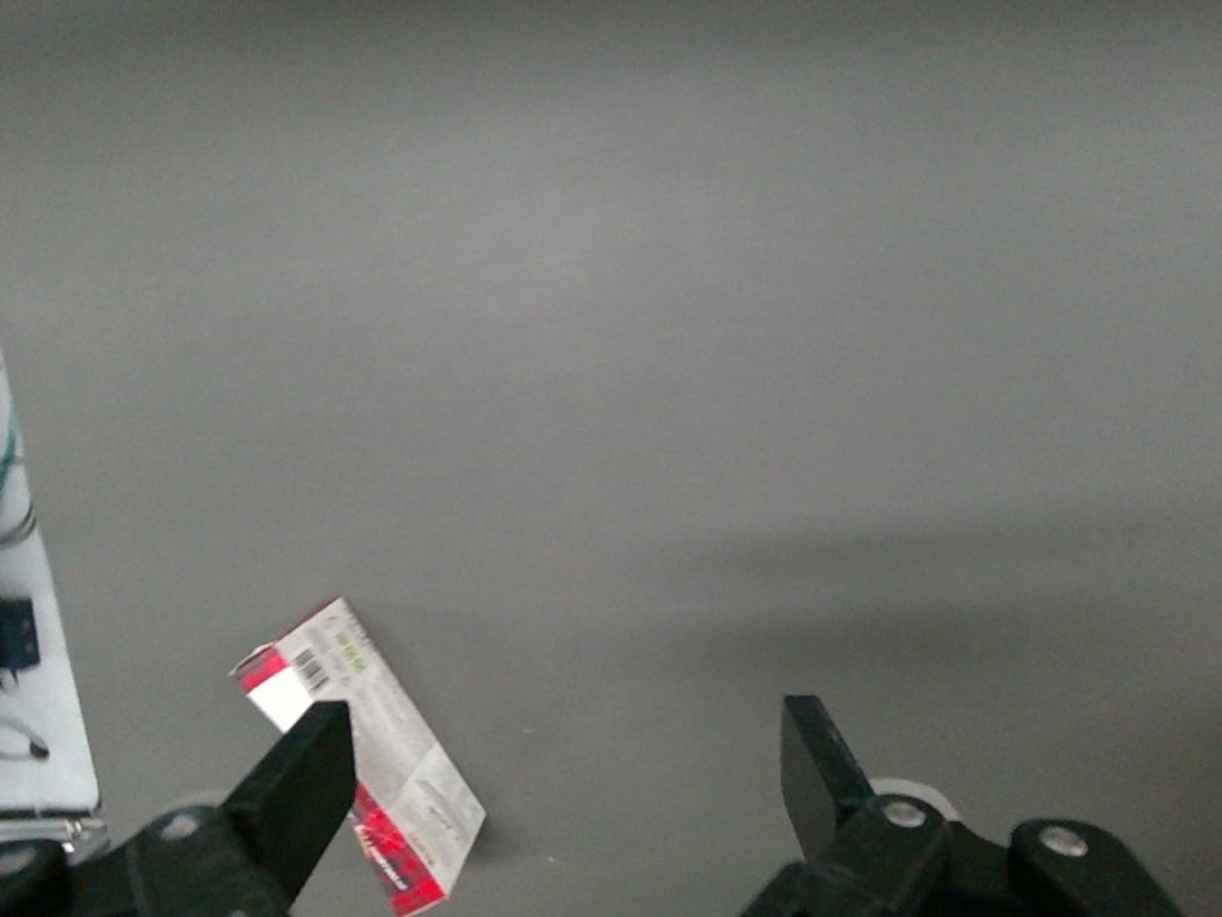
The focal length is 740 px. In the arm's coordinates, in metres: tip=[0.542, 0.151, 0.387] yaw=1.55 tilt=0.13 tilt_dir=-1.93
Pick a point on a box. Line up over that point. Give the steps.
Box: at (377, 738)
Where the gripper would land: (662, 476)
Gap right in the picture ~ -0.207 m
Gap up in the picture ~ -0.190 m
Picture right, in the arm's axes = (cos(yaw), sin(yaw)) = (cos(1.55), sin(1.55)) = (0.021, 1.000)
Picture up, in the arm's axes = (-sin(yaw), cos(yaw)) = (-1.000, 0.021)
Move = gap right * picture right + gap up * picture up = -0.207 * (0.021, 1.000) + (-0.190) * (-1.000, 0.021) = (0.186, -0.211) m
Target = tip + move = (0.542, 0.151) + (0.186, -0.211) = (0.728, -0.060) m
Length of the move = sqrt(0.186**2 + (-0.211)**2) = 0.281 m
Lined up before moving (within 0.02 m)? 0.281 >= 0.02, so no
